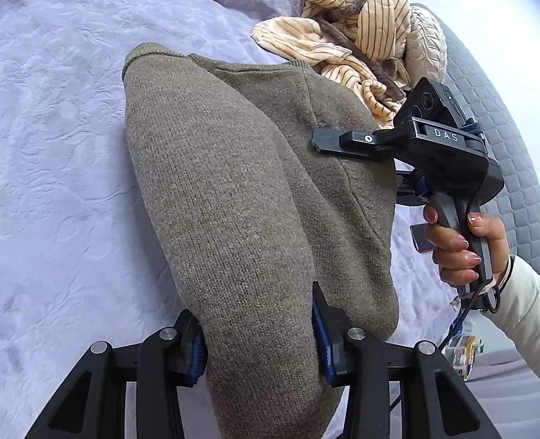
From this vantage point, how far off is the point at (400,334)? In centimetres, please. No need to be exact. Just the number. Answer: 36
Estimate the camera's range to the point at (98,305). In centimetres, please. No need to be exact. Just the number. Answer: 14
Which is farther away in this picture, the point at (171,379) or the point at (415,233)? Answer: point at (415,233)
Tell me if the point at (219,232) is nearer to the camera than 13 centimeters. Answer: Yes
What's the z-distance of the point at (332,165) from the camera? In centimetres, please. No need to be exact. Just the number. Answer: 16
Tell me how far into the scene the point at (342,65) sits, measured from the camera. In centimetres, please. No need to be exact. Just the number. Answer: 49
